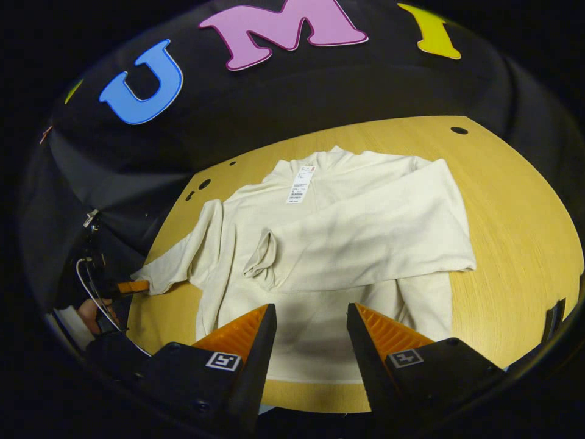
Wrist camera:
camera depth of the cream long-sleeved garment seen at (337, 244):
10.7 in
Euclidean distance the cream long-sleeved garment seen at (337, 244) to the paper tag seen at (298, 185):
7.9 in
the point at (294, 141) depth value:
24.2 in
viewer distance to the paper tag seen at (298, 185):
16.5 in
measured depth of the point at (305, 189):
15.8 in
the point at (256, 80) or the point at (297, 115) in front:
The point at (256, 80)
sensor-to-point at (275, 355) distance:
7.5 in
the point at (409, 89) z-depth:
15.2 in
